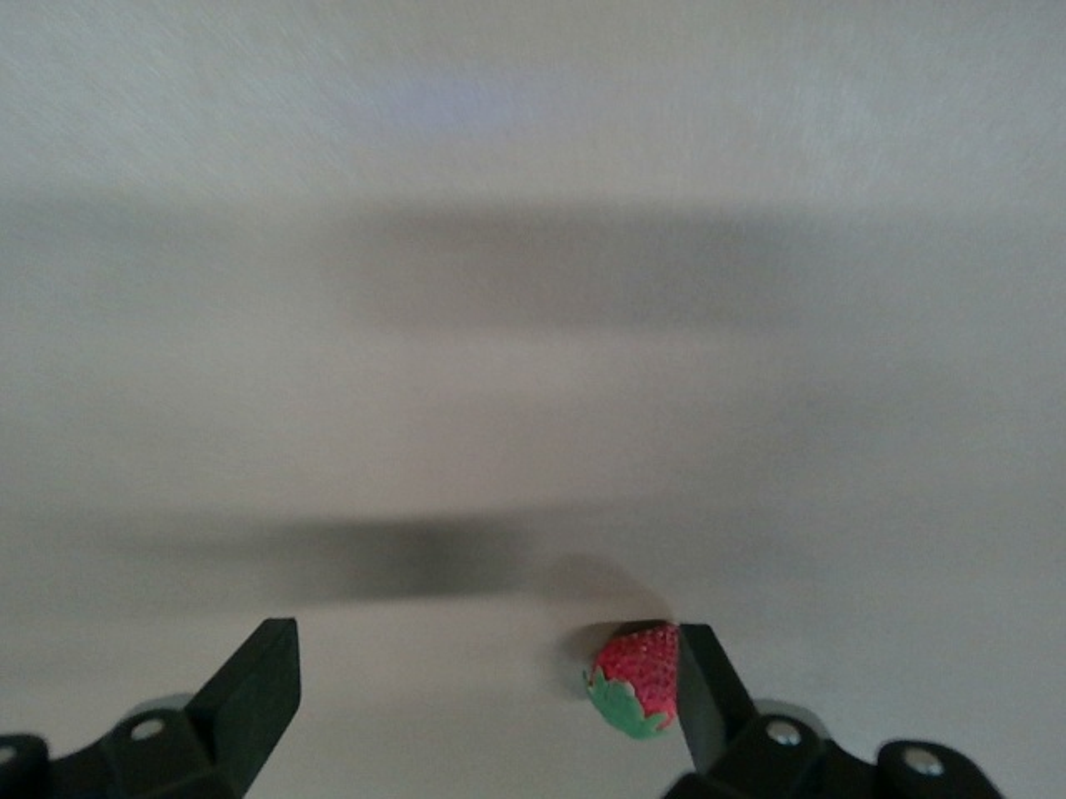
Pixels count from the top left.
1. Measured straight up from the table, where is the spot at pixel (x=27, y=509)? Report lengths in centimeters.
about 0.0 centimeters
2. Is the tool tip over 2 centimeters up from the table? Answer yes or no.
yes
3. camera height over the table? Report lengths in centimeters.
about 17.2 centimeters
